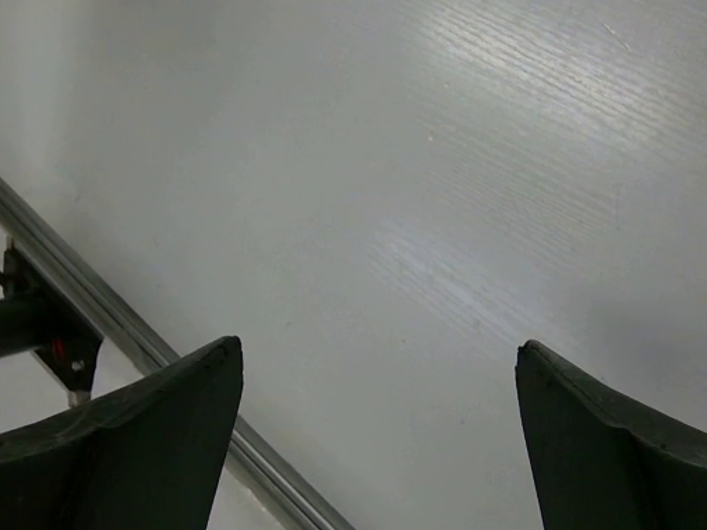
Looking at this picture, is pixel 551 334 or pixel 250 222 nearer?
pixel 551 334

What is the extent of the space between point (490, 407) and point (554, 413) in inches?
8.15

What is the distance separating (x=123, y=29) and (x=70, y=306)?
28.7cm

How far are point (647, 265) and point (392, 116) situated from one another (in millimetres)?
159

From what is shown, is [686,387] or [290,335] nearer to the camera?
[686,387]

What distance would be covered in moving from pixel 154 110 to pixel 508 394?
0.350 m

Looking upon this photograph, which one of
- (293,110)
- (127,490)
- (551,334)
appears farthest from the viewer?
(293,110)

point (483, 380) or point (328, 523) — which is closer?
point (483, 380)

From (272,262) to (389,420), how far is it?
0.138m

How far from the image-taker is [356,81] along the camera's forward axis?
326 mm

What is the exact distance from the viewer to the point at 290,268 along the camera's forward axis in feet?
1.273

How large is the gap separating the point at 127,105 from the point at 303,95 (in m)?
0.202

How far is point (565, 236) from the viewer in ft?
0.862

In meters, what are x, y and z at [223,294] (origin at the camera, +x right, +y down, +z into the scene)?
(-0.101, 0.024, 0.440)

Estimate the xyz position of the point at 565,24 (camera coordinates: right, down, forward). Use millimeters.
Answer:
(98, -111, 247)

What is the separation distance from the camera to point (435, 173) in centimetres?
30.3

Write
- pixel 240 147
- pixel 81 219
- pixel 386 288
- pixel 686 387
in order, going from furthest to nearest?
pixel 81 219 → pixel 240 147 → pixel 386 288 → pixel 686 387

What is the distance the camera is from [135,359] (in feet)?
1.779

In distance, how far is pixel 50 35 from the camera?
1.753ft

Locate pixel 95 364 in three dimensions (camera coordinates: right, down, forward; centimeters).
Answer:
(-26.6, 10.4, 58.4)

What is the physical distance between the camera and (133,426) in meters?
0.093

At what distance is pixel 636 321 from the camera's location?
0.247m

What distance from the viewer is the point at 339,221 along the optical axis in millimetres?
352
